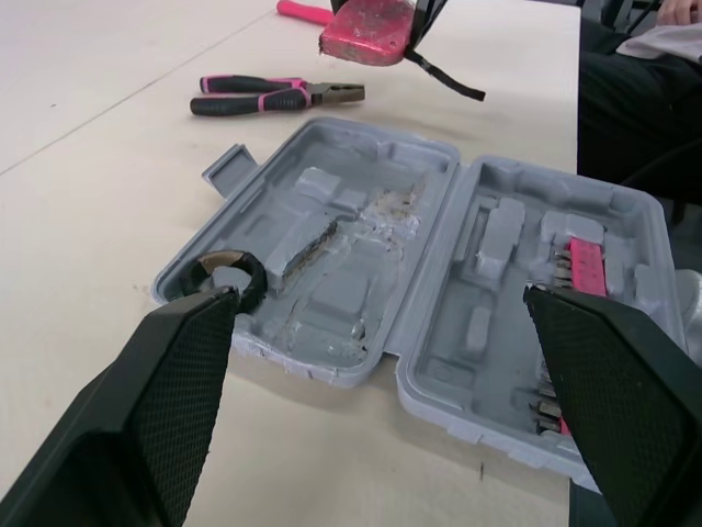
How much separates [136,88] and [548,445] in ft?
1.472

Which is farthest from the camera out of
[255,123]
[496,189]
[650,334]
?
[255,123]

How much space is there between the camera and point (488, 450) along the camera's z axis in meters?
0.179

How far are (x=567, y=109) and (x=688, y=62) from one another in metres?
0.630

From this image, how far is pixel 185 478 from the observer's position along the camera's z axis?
0.073 meters

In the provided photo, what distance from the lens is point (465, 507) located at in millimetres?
164

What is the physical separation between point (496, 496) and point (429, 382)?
50mm

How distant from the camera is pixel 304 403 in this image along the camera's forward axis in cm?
19.3

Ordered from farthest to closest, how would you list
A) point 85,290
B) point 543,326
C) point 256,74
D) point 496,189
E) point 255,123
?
point 256,74 > point 255,123 > point 496,189 > point 85,290 > point 543,326

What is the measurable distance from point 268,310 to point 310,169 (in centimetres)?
11.1

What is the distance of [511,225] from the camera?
0.830 feet

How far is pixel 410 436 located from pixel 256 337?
80mm

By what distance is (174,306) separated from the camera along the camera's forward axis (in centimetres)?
8.2

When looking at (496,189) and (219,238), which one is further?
(496,189)

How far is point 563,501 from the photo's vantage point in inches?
6.46

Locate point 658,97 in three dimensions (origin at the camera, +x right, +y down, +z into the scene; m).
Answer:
(0.589, -0.316, 0.803)

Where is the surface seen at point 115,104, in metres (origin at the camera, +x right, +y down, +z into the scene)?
(-0.212, -0.146, 0.393)

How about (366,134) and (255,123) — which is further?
(255,123)

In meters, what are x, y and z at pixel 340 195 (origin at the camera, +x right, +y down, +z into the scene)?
(-0.005, -0.044, 0.279)

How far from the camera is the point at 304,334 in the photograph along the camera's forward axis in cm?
21.1

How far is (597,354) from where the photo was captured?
0.075 meters

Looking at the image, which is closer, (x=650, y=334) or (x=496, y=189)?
(x=650, y=334)

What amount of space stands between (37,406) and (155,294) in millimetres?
69
